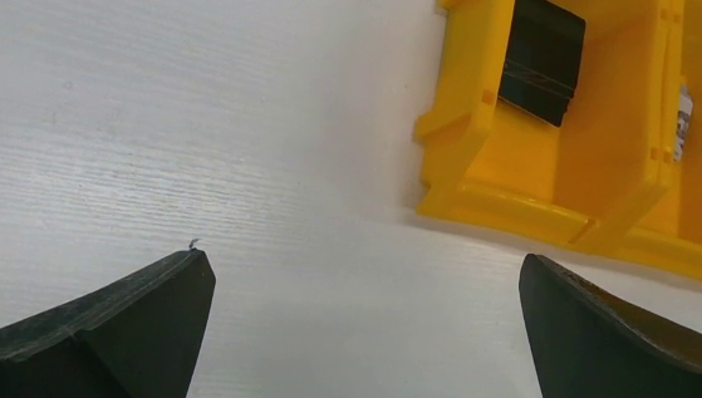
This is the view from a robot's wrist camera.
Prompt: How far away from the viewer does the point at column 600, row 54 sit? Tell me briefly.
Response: From the lens, the point at column 600, row 54 is about 35.6 centimetres away.

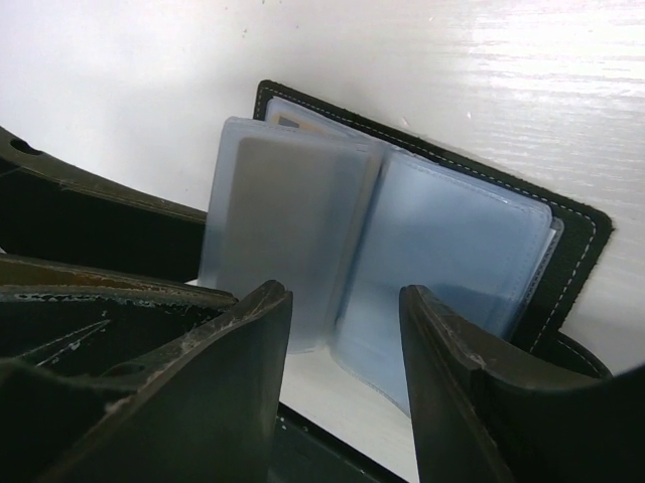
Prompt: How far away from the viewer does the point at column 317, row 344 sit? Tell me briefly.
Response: From the lens, the point at column 317, row 344 is about 19.7 centimetres away.

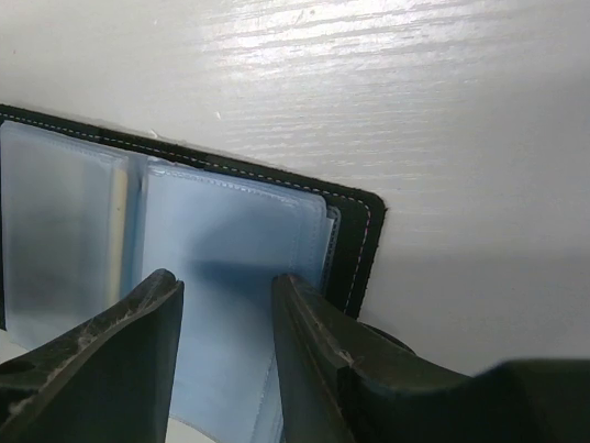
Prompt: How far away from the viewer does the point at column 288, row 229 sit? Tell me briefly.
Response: From the lens, the point at column 288, row 229 is about 14.5 centimetres away.

